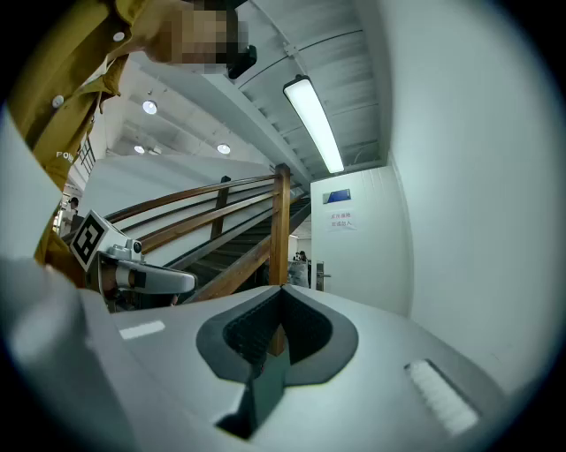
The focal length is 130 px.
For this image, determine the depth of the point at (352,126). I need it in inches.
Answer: 48.3 inches
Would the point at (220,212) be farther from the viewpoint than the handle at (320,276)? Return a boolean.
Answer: False
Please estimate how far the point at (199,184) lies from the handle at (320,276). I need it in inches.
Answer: 95.3 inches
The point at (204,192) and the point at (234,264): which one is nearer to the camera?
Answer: The point at (204,192)
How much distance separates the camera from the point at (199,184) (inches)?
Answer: 83.9 inches
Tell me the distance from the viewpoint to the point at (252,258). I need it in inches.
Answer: 49.0 inches
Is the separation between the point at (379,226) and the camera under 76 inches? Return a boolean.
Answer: True
